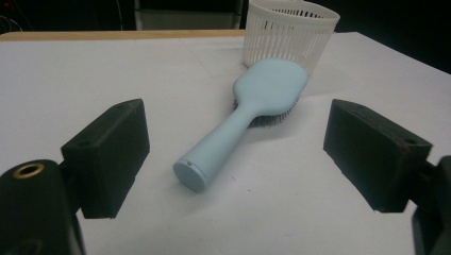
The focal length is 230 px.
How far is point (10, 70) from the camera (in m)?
0.27
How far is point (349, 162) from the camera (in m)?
0.09
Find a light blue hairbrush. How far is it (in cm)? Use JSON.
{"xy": [268, 87], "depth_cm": 25.6}
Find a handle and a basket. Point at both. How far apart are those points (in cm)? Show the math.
Handle: pixel (198, 166), depth ≈ 16.8 cm
Basket: pixel (290, 26), depth ≈ 30.1 cm
Difference across the image ≈ 19.3 cm
Depth difference = 30.1 - 16.8 = 13.3 cm
Distance = √(difference across the image² + depth difference²) = √(19.3² + 13.3²) = 23.4 cm
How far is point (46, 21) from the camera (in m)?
1.37
